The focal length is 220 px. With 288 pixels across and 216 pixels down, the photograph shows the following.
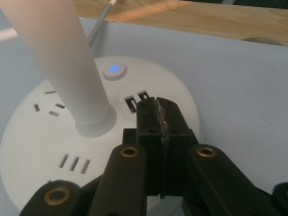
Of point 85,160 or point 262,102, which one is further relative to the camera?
point 262,102

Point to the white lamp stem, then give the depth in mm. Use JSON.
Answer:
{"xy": [54, 49], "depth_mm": 78}

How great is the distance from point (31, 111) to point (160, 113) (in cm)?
9.2

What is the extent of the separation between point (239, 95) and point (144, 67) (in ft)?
0.241

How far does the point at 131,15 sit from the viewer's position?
0.963 feet

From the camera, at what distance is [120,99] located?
0.136 metres

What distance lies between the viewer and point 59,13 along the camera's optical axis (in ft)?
0.231

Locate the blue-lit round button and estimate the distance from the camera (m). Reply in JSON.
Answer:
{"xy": [114, 68], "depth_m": 0.151}

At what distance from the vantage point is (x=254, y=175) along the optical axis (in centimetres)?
13.1

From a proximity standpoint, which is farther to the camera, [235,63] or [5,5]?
[235,63]

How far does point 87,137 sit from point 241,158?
0.303 ft

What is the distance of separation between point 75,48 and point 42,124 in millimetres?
68

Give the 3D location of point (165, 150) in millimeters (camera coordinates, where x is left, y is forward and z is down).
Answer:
(-7, 76, 15)

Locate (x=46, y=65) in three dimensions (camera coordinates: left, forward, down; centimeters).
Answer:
(3.8, 8.4, -1.7)

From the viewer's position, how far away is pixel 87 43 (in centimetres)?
8.9

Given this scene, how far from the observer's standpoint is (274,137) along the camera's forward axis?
14.4 cm

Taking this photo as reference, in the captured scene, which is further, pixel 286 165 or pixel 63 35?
pixel 286 165

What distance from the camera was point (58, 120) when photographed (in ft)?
0.428

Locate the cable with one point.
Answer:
[108,9]

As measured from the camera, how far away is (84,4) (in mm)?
327
